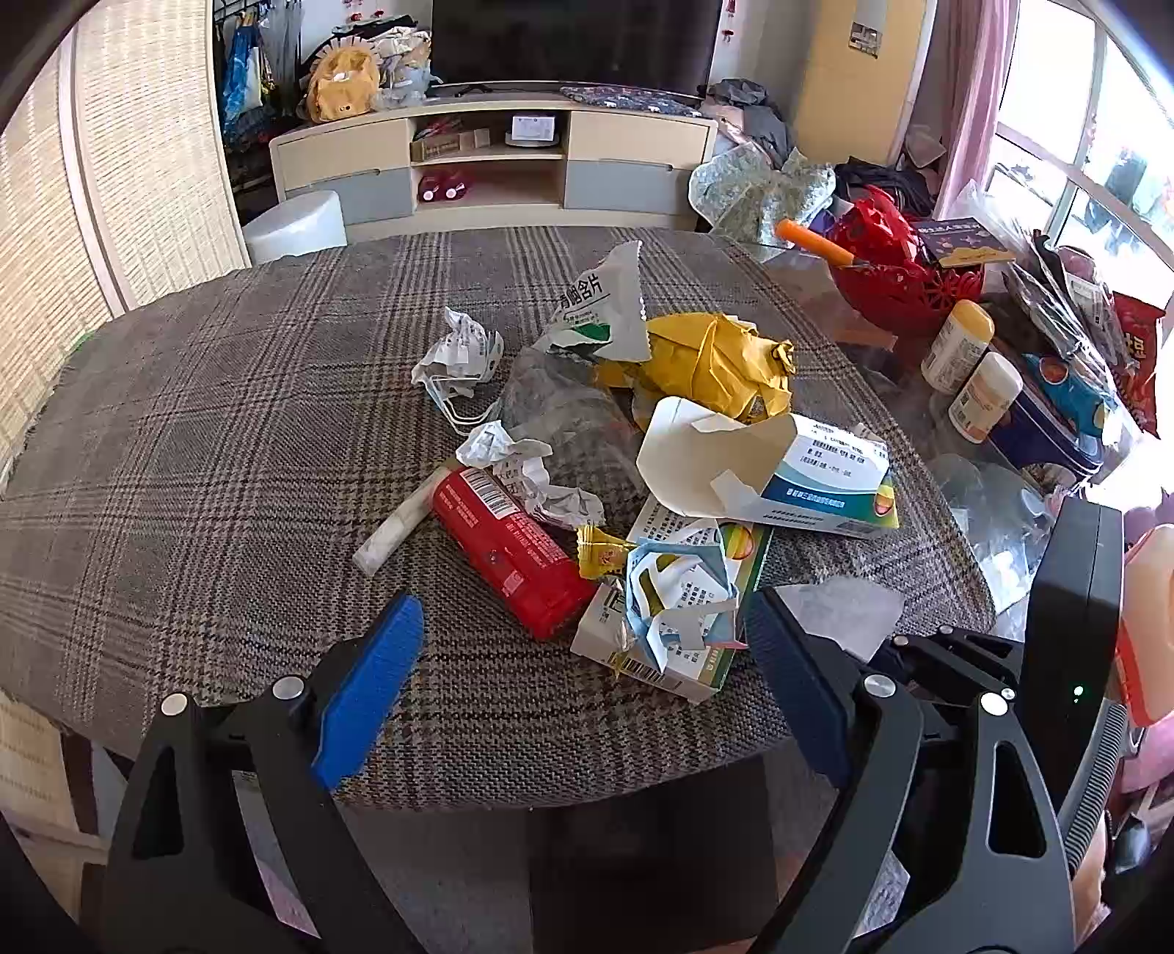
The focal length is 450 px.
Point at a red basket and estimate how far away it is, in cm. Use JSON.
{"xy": [902, 272], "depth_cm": 33.9}
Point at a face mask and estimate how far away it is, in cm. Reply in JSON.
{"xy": [459, 352], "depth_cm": 25.9}
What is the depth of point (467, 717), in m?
0.168
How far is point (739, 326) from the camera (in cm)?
24.4
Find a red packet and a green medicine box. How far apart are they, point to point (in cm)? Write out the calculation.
Red packet: pixel (505, 550), depth ≈ 19.1 cm
Green medicine box: pixel (690, 667), depth ≈ 16.9 cm
Offset across the image ≈ 8.9 cm
Depth offset = 19.1 − 16.9 = 2.2 cm
Total distance = √(offset across the image² + depth offset²) = √(8.9² + 2.2²) = 9.2 cm
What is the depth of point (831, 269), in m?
0.432
